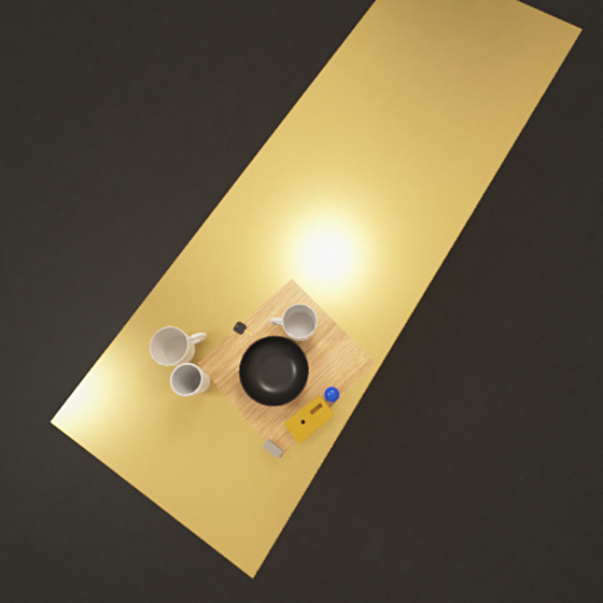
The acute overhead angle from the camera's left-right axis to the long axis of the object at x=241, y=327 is 31°.
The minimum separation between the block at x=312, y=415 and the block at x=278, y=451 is 37 millimeters.
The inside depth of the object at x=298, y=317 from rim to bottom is 68 millimeters.
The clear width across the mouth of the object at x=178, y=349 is 84 millimeters.
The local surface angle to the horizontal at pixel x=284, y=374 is 1°.
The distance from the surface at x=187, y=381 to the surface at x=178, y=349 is 85 millimeters.
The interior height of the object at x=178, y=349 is 72 millimeters.
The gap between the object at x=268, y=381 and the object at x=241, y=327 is 41 millimeters.
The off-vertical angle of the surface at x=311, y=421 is 90°.
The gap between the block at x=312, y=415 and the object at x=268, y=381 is 33 millimeters.
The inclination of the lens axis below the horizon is 75°.
